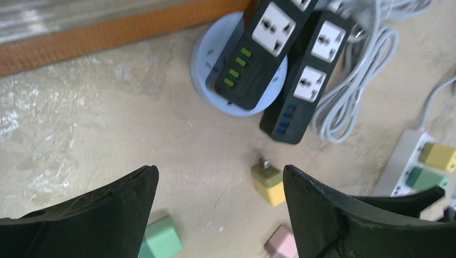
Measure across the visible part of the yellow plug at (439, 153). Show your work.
True size ~ 4.3 cm
Edges: (435, 168), (442, 144)
Size in pixels = sqrt((442 - 435)**2 + (168 - 144)**2) = 25 px
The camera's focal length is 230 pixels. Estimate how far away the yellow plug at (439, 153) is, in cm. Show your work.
Distance from the camera = focal length * true size / size in pixels = 230 * 4.3 / 25 = 39.6 cm
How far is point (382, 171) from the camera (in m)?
0.441
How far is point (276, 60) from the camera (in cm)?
22.4
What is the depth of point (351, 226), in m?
0.066
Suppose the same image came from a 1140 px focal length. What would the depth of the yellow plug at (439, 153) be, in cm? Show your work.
Distance from the camera = focal length * true size / size in pixels = 1140 * 4.3 / 25 = 196.1 cm
